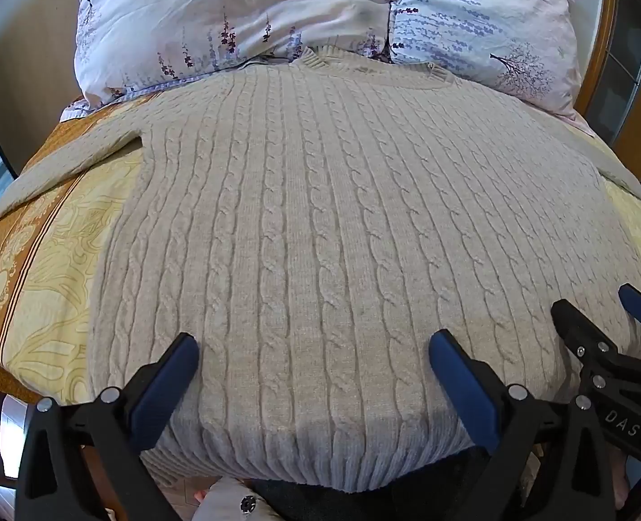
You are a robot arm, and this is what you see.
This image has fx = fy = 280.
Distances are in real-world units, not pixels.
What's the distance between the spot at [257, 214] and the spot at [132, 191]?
4 in.
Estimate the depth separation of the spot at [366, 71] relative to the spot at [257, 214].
6 in.
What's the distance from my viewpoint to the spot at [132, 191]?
6 in.
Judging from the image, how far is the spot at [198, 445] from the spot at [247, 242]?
4 in.
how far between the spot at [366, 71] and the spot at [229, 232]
12 in.
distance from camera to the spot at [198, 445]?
3 in.
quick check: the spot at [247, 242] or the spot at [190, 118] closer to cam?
The spot at [247, 242].
